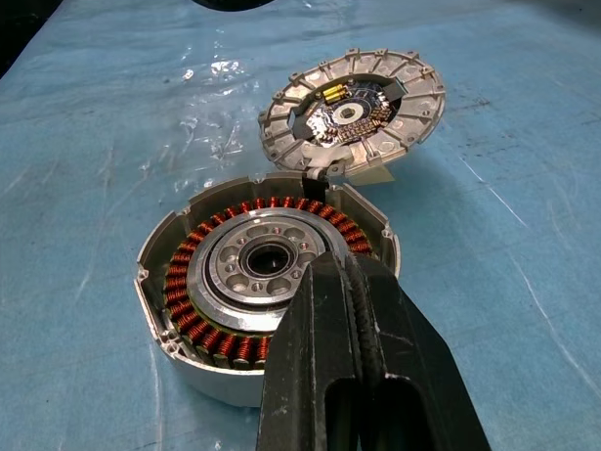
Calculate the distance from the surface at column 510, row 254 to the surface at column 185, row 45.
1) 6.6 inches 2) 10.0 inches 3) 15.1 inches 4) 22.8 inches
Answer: 3
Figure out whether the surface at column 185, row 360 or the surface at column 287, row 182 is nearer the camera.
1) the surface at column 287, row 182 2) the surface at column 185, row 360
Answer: 2
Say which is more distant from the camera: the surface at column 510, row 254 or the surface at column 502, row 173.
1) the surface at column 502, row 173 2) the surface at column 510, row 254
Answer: 1
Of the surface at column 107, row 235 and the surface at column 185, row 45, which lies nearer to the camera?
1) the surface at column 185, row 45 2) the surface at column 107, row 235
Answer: 2
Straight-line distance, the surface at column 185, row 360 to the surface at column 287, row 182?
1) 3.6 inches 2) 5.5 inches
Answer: 1
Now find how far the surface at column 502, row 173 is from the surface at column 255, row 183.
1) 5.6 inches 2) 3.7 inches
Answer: 1
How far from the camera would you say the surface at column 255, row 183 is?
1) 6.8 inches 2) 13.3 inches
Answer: 1
